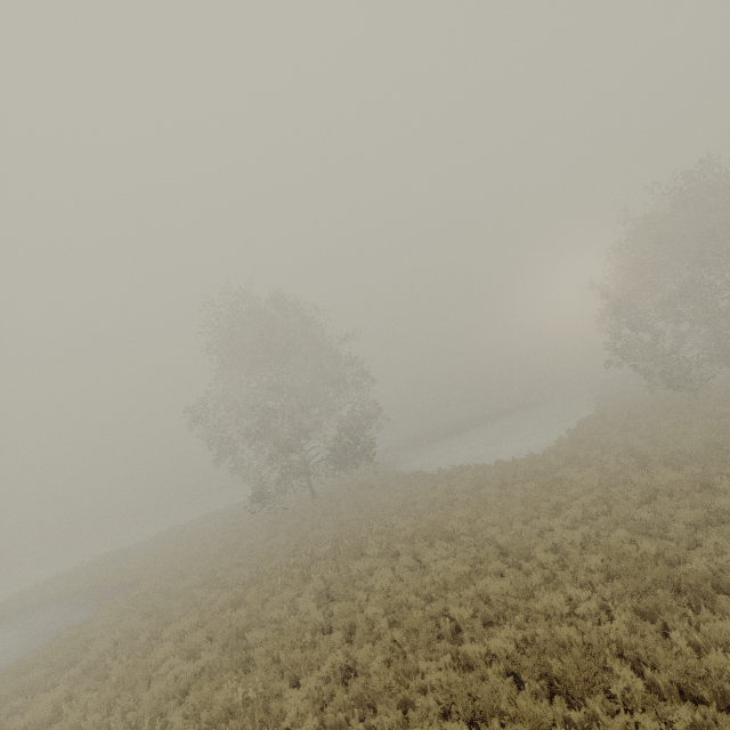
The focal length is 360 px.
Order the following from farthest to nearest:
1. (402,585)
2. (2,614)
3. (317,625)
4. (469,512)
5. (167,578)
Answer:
1. (2,614)
2. (167,578)
3. (469,512)
4. (402,585)
5. (317,625)

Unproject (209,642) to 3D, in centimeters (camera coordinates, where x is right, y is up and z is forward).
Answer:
(-478, -852, 1120)

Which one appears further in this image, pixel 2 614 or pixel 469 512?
pixel 2 614

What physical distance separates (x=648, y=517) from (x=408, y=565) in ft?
24.3

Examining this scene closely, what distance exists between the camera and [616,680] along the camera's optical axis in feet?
18.5

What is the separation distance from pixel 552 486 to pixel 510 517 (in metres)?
3.36

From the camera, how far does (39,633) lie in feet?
60.2

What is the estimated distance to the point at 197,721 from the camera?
7371 mm

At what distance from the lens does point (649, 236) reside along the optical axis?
23594mm

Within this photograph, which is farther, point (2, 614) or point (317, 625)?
point (2, 614)

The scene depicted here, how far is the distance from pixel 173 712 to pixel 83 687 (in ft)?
15.7

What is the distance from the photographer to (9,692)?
12.0 metres

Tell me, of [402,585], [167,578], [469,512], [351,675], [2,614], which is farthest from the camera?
[2,614]

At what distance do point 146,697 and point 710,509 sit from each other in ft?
51.3

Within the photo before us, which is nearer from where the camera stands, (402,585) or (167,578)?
(402,585)

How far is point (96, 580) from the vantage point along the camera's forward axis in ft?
82.8

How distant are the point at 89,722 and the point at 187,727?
3.20 meters

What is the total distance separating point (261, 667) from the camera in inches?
327

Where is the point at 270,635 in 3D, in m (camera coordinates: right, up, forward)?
(-2.68, -7.71, 10.38)

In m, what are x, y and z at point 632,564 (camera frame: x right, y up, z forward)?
(6.12, -4.55, 8.35)

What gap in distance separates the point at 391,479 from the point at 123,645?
2076 cm
